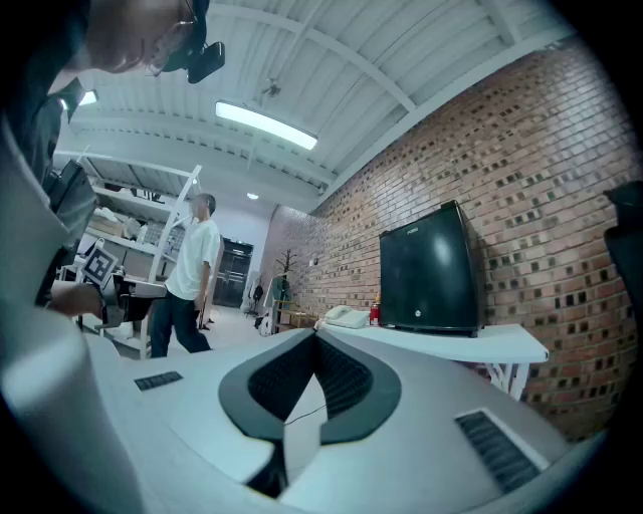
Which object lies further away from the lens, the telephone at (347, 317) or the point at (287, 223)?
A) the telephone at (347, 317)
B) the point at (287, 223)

B

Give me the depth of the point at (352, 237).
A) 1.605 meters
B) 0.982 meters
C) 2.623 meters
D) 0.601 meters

A

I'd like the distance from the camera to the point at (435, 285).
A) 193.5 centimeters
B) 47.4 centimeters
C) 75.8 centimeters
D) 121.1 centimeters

B

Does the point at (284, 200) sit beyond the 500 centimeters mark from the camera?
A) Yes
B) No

B

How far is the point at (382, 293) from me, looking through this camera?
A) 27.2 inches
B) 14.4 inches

A

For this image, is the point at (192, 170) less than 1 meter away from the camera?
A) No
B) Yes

A

